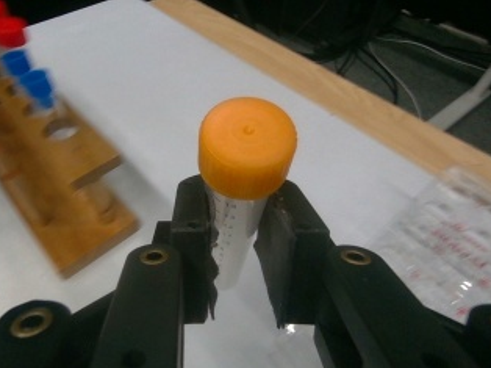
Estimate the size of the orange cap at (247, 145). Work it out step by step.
Actual size ≈ 1.8 cm
Opposite edges: (247, 97), (247, 199)
Size in the image = 199 − 97 = 102 px
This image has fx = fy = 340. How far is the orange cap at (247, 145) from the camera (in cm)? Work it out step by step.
Depth = focal length × actual size ÷ size in the image = 340 × 1.8 ÷ 102 = 6.0 cm
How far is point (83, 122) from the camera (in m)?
0.225
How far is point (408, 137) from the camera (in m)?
0.374
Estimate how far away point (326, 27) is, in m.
1.427
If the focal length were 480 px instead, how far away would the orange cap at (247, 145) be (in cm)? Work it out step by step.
Depth = focal length × actual size ÷ size in the image = 480 × 1.8 ÷ 102 = 8.5 cm
